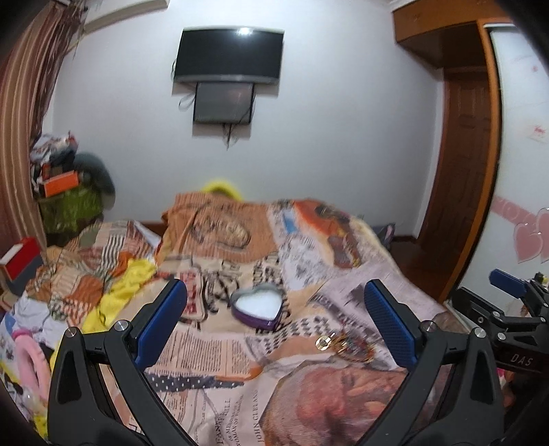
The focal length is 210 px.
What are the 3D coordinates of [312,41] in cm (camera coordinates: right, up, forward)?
(28.6, 136.2, 115.2)

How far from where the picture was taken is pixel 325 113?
1.408m

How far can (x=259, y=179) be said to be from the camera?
1.529 metres

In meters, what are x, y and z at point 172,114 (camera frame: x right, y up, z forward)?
(-0.718, 0.747, 1.218)

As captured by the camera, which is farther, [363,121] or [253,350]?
[363,121]

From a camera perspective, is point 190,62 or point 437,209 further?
point 437,209

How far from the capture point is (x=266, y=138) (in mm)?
1418

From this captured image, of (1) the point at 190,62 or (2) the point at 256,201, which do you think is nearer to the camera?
(1) the point at 190,62

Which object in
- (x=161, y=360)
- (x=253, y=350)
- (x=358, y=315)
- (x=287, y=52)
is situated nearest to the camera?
(x=161, y=360)

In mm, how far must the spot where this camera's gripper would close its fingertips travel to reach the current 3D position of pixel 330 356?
201

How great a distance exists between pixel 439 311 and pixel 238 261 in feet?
1.846

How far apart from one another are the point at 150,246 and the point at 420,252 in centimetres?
231.7

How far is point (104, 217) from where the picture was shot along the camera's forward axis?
137.3 centimetres

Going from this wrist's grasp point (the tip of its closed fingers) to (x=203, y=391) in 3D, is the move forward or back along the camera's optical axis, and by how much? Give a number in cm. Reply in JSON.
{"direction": "forward", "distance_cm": 7.0}

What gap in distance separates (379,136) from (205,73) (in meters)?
1.446

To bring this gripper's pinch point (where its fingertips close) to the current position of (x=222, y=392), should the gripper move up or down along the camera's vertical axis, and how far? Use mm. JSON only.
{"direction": "down", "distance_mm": 195}

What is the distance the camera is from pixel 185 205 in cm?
68.2

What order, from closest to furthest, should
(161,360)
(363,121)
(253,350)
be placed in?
(161,360) → (253,350) → (363,121)

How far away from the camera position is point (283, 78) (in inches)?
49.47

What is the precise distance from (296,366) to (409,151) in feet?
6.840

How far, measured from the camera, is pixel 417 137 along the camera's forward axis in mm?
1601

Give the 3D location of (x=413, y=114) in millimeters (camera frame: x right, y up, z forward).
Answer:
(1326, 1020, 1500)

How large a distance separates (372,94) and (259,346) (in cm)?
185.6

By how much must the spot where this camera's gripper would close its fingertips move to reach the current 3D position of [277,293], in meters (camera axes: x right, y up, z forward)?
(0.005, -0.108, 0.266)

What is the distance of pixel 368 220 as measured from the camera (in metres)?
1.858

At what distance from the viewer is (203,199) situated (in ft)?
2.465

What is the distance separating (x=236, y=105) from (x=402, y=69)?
157.4 cm
